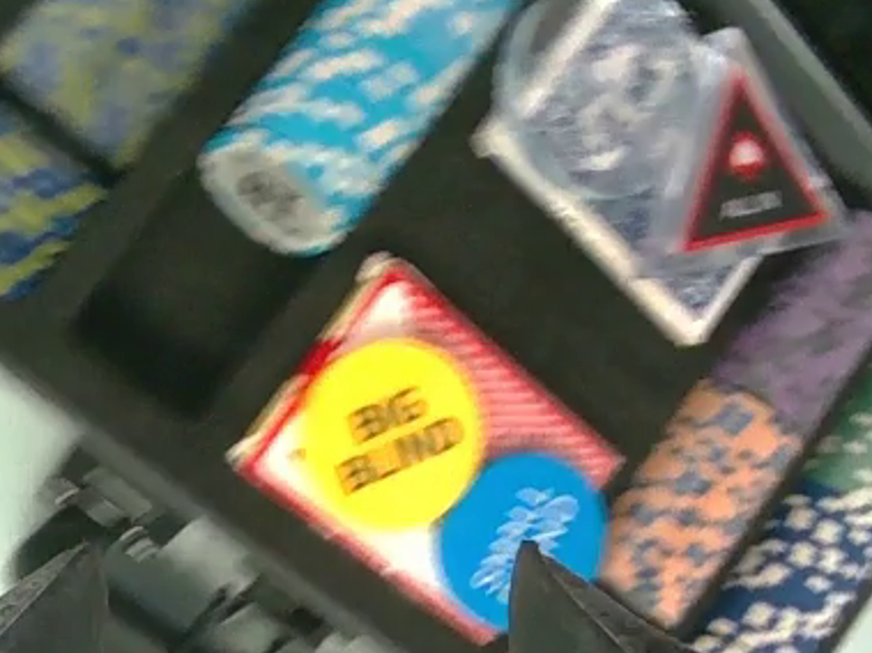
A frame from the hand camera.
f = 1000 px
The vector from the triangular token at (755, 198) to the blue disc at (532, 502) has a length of 10.7 cm.
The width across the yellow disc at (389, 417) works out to 4.8 cm.
